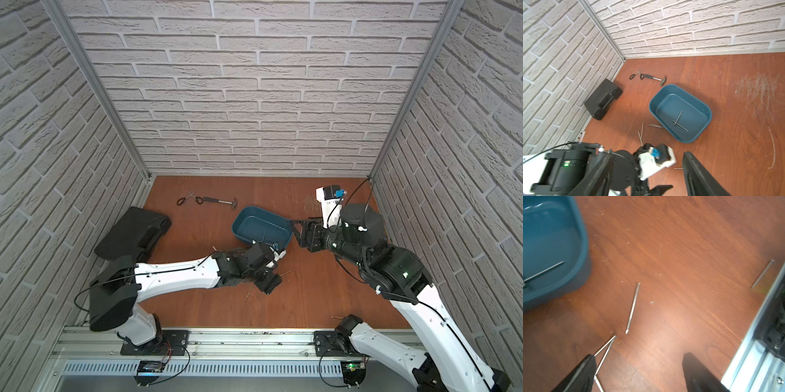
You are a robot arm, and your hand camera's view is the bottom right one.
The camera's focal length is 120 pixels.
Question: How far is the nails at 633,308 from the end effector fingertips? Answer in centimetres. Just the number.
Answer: 9.5

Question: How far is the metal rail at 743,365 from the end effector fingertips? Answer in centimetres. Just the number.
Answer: 21.1

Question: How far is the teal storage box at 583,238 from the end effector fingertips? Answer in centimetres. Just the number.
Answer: 12.2

